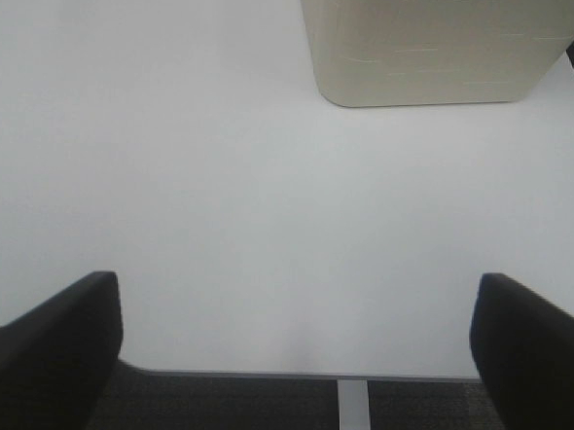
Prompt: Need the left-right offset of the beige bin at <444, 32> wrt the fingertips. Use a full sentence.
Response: Centering the tool tip on the beige bin at <444, 32> calls for a sideways translation of 11.9 cm to the right.

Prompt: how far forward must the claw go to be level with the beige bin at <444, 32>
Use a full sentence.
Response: To be level with the beige bin at <444, 32>, the gripper must still advance 29.0 cm.

